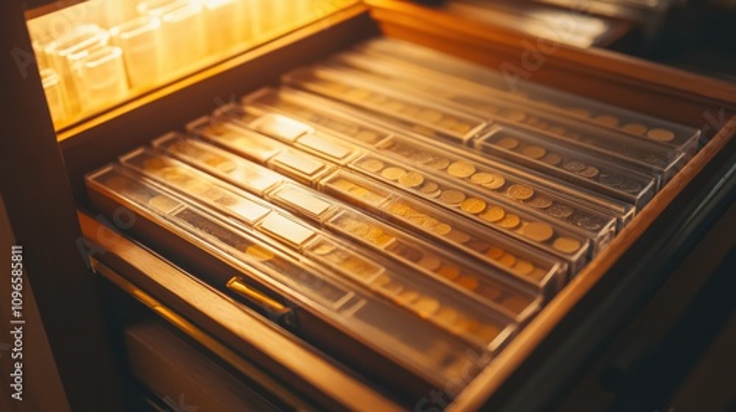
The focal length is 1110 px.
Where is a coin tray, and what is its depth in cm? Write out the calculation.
Pixel: (296, 284)
Opposite edges: (90, 175), (464, 375)
Apparent size = √((464 - 90)² + (375 - 175)²) = 424 px
Physical size ≈ 37.0 cm
Distance = focal length × physical size / apparent size = 1110 × 37.0 / 424 = 96.9 cm
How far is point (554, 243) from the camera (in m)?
1.029
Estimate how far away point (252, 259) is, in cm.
101.2
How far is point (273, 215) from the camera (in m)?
1.066
